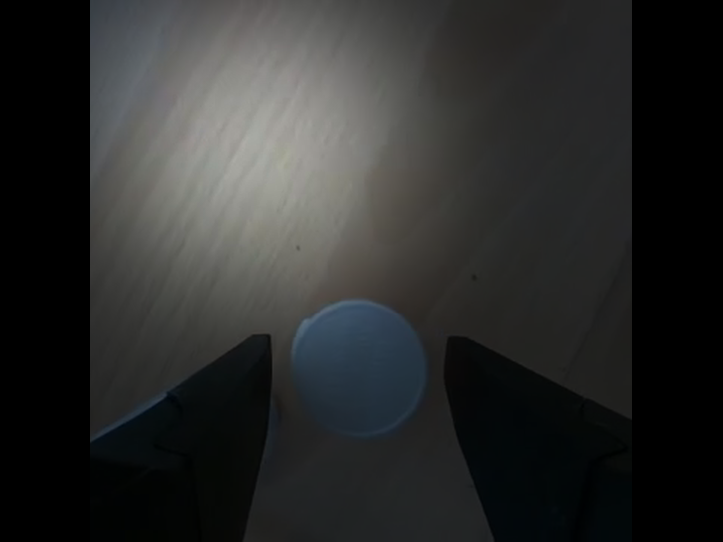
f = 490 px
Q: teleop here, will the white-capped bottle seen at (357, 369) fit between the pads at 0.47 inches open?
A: Nope.
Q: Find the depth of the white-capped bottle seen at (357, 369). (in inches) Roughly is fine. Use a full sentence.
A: Relative to the camera, the white-capped bottle seen at (357, 369) sits at a depth of 4 inches.
